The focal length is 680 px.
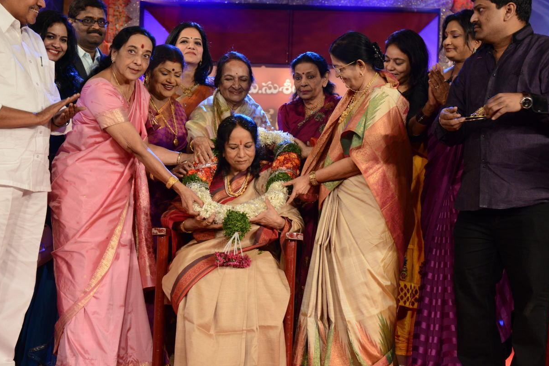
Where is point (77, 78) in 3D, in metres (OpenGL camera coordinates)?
(-1.20, 0.64, -4.19)

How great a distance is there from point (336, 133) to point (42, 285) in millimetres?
1847

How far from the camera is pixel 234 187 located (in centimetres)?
379

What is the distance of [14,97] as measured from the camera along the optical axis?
10.7ft

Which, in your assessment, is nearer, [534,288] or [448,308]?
[534,288]

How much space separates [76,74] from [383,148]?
6.36 feet

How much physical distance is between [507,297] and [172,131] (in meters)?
2.16

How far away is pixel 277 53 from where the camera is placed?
26.1ft

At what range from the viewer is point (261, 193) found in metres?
3.80

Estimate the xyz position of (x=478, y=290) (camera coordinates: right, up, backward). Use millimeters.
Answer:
(973, -510, -3219)

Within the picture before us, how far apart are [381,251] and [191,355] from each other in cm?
112

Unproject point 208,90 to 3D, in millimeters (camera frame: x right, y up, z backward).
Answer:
(-448, 629, -4644)

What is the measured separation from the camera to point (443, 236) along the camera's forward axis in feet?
12.0

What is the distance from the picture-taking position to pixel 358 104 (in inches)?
148

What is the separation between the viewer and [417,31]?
7696 mm

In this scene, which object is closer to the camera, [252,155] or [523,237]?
[523,237]

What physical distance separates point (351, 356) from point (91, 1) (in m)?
2.94

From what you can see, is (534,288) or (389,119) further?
(389,119)

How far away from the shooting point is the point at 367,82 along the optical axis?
12.5 feet

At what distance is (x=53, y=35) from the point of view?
398 centimetres

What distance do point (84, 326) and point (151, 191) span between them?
0.91 metres
